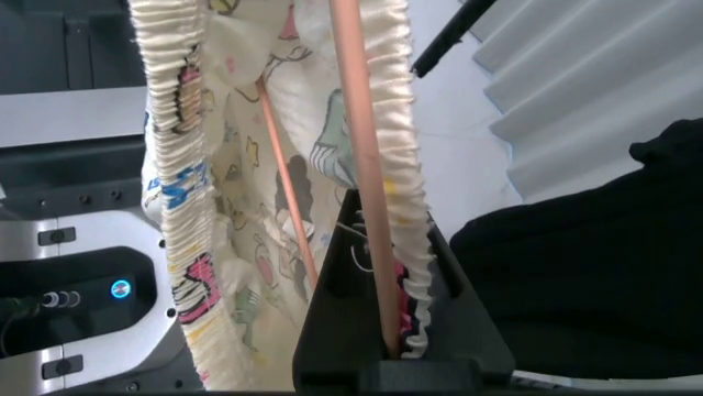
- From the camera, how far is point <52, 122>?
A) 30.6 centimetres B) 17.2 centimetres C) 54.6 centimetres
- A) 30.6 centimetres
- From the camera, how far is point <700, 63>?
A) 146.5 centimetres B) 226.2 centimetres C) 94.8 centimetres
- C) 94.8 centimetres
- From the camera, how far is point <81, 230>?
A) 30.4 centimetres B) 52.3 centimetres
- A) 30.4 centimetres
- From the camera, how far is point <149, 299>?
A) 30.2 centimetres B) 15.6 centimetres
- A) 30.2 centimetres
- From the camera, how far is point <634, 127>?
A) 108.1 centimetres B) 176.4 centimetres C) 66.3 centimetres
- A) 108.1 centimetres
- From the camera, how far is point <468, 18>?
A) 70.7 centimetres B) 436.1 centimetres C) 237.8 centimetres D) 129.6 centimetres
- A) 70.7 centimetres
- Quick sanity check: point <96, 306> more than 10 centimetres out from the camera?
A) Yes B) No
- A) Yes
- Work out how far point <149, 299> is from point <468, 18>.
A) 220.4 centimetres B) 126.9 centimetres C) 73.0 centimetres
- C) 73.0 centimetres
